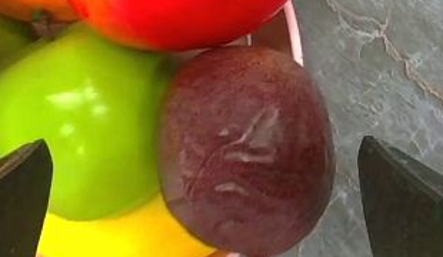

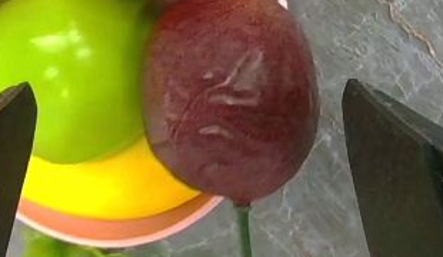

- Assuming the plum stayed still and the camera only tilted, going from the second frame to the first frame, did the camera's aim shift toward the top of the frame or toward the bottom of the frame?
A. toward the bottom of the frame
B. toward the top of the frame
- B
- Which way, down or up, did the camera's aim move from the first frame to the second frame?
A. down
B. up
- A
